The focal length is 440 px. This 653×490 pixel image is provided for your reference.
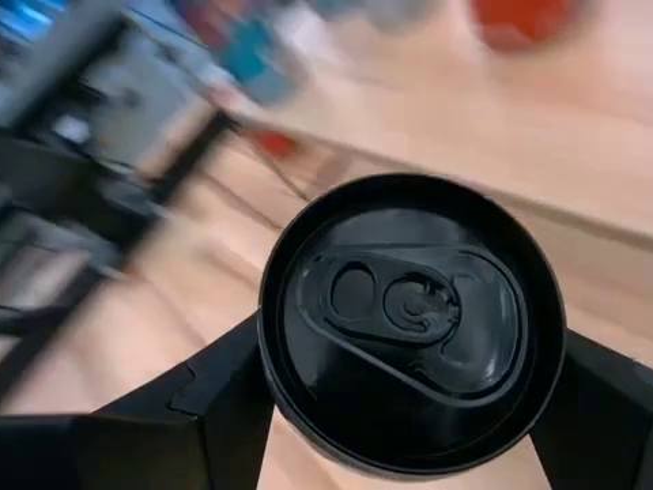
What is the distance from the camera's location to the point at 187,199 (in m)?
0.646

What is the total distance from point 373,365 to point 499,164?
16.0 centimetres

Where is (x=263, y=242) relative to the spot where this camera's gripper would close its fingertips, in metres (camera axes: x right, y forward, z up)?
(-0.088, 0.396, 0.022)

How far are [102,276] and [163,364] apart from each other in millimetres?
219

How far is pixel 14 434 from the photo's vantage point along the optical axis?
0.036 m

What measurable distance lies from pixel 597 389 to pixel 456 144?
0.179 meters

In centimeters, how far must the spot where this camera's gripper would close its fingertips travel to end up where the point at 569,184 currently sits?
12.2

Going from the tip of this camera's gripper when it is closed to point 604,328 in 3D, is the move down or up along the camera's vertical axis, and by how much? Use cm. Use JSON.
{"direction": "down", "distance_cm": 3.6}

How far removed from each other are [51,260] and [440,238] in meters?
0.832

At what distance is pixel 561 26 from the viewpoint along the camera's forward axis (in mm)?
217

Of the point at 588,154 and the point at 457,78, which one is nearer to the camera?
the point at 588,154

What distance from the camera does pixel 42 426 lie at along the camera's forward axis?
36mm

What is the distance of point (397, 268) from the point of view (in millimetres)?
83

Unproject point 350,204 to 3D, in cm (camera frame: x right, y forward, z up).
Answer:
(0.5, 9.0, 0.8)

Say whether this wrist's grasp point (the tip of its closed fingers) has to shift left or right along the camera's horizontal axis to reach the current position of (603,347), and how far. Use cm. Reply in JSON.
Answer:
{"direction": "right", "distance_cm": 3.3}

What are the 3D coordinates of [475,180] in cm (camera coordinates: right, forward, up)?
(7.2, 20.9, 3.1)

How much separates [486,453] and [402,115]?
0.223 meters

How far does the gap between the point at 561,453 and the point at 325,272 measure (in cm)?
5.5

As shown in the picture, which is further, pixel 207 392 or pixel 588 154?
pixel 588 154

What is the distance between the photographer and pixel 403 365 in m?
0.078

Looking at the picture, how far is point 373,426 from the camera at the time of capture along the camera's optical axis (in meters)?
0.076

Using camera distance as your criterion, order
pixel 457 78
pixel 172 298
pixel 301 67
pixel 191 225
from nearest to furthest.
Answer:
pixel 457 78, pixel 301 67, pixel 172 298, pixel 191 225

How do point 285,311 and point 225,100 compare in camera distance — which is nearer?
point 285,311

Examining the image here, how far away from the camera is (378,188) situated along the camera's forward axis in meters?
0.090

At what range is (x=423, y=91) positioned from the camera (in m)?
0.263

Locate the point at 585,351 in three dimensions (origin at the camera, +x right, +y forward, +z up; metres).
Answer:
(0.047, 0.076, -0.019)

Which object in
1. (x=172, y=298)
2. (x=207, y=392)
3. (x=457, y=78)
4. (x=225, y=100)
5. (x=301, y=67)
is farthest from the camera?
(x=172, y=298)
